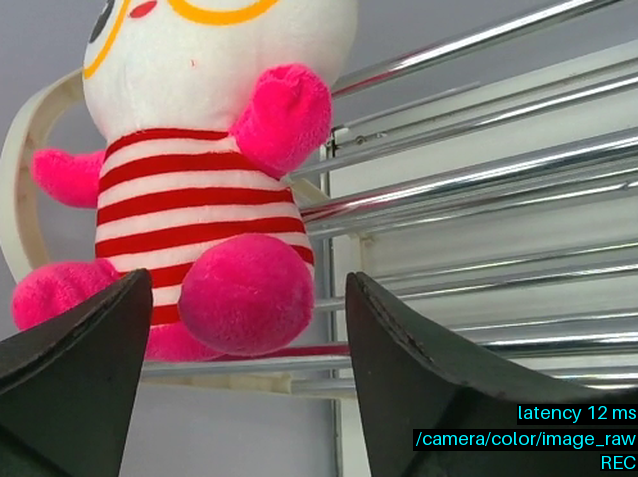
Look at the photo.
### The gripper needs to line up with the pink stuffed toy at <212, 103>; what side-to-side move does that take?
Left: 1.5 cm.

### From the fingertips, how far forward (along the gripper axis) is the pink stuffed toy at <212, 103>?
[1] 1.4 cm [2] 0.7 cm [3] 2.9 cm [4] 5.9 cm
4

